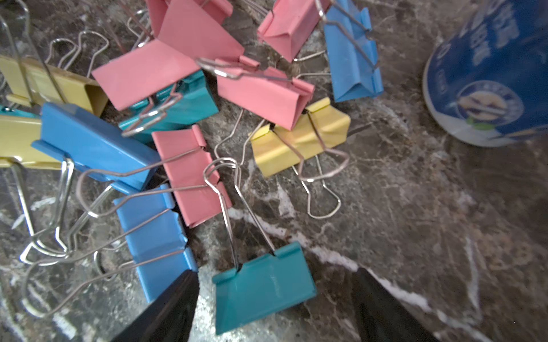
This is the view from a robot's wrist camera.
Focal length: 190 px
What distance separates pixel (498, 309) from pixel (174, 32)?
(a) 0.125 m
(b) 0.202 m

b

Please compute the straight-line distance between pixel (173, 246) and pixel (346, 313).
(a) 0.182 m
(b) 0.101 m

b

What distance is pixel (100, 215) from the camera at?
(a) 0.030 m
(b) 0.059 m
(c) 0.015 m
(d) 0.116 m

d

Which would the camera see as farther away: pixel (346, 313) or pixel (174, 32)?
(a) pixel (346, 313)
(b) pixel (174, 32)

a

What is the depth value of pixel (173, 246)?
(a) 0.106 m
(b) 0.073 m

a

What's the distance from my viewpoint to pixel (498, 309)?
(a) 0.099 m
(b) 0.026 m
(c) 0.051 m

a

